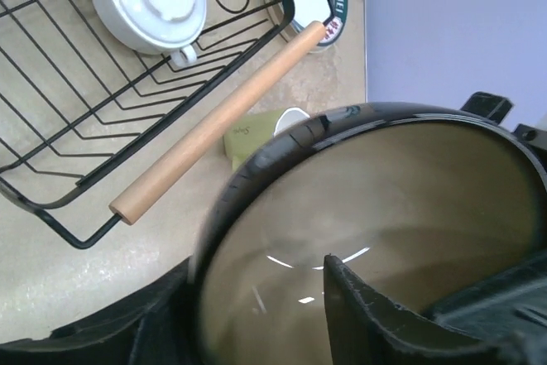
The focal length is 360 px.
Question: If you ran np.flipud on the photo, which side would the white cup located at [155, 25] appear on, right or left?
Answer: left

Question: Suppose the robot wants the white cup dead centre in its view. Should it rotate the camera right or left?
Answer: left

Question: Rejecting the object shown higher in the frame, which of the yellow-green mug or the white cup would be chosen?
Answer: the yellow-green mug

